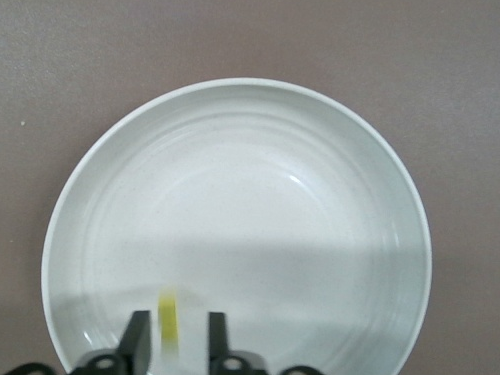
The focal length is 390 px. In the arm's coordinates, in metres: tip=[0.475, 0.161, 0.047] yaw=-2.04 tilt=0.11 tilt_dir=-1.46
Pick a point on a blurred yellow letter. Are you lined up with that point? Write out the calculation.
Blurred yellow letter: at (171, 317)
Spot straight below the gripper: (178, 299)
Offset right in the image ≈ -0.004 m
Offset up in the image ≈ -0.010 m
Image right, in the arm's axes = (cos(yaw), sin(yaw)) = (cos(-2.04), sin(-2.04)) = (-0.452, -0.892)
Image up, in the arm's axes = (-sin(yaw), cos(yaw)) = (0.892, -0.452)
Move = offset right · image right + offset up · image up = -0.004 · (-0.452, -0.892) + (-0.010) · (0.892, -0.452) = (-0.007, 0.008) m
New position = tip + move = (0.475, 0.161) + (-0.007, 0.008) = (0.468, 0.169) m
Length of the move = √((-0.007)² + 0.008²) = 0.011 m
Lined up (within 0.02 m)? 0.011 < 0.02, so yes
